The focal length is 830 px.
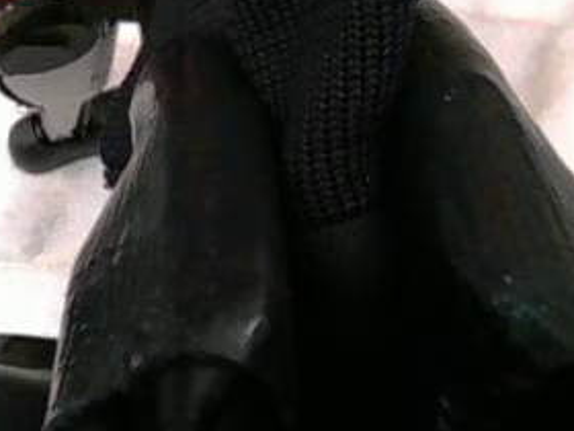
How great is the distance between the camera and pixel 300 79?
6.7 centimetres

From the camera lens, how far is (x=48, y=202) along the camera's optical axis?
2.737 feet

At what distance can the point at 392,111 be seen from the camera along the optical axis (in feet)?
0.220

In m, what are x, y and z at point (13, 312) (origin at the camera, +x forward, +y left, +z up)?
(0.812, 0.268, -0.094)

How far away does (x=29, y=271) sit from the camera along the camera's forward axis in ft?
2.689

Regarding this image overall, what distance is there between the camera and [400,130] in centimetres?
6.6

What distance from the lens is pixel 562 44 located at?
885 mm

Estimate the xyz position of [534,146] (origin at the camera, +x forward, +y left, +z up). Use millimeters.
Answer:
(65, -19, 5)

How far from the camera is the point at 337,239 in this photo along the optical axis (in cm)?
6.6

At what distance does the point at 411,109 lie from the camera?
0.218ft

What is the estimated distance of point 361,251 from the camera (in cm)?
6.6

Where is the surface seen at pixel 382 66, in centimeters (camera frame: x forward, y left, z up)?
(6.5, -0.7, 1.2)
